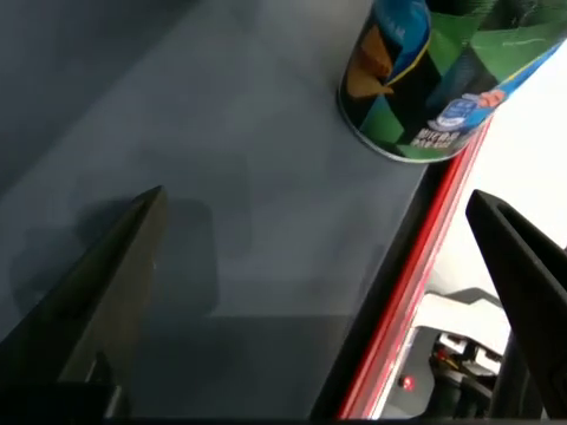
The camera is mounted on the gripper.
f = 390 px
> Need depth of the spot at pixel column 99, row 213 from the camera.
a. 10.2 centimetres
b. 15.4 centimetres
b.
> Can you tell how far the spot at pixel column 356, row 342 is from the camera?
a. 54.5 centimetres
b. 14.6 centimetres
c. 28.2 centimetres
b.
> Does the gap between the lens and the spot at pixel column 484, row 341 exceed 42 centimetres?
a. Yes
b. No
a.
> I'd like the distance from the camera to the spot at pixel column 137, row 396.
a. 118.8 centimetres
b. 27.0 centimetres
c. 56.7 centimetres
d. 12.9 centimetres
d.
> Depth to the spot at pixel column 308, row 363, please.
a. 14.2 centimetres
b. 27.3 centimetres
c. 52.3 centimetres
a.
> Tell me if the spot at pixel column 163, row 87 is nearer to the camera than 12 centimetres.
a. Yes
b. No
b.
